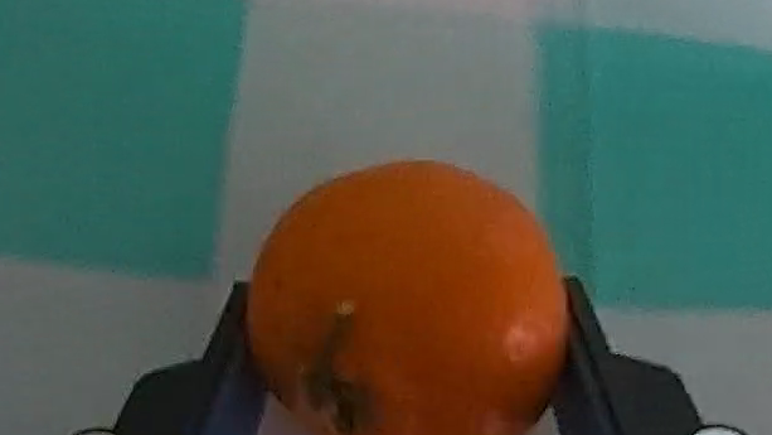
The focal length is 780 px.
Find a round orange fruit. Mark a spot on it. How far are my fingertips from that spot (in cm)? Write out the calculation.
Where the fingertips would meet: pixel (413, 318), depth ≈ 13.1 cm
Round orange fruit: pixel (403, 299), depth ≈ 9.5 cm
Ahead = object depth − fingertip depth = 9.5 − 13.1 = -3.6 cm
Right of the fingertips ≈ -0.1 cm
Down from the fingertips ≈ -1.2 cm
Distance = √(ahead² + right² + down²) = √((-3.6)² + (-0.1)² + (-1.2)²) = 3.8 cm
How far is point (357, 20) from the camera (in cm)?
15.0
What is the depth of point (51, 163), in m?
0.13
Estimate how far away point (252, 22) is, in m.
0.15
